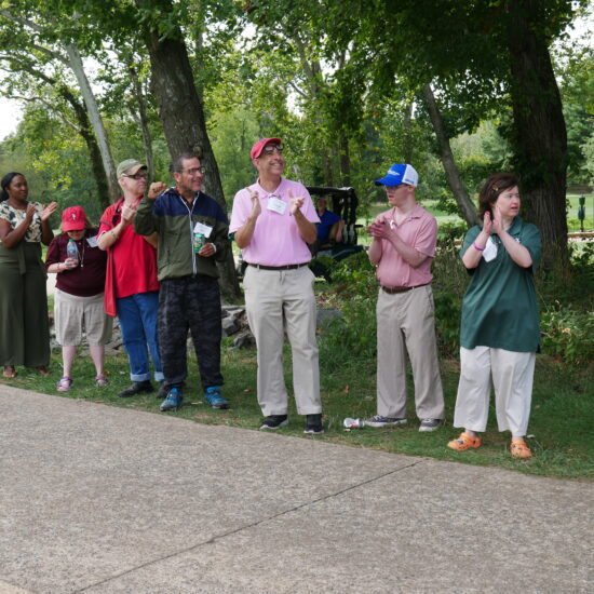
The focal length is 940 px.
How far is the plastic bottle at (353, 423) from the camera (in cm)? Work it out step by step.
Edges: (342, 423), (364, 423)
True size ~ 15.5 cm
Size in the image = 364 - 342 = 22 px
Distance = focal length * true size / size in the image = 940 * 15.5 / 22 = 662.3 cm
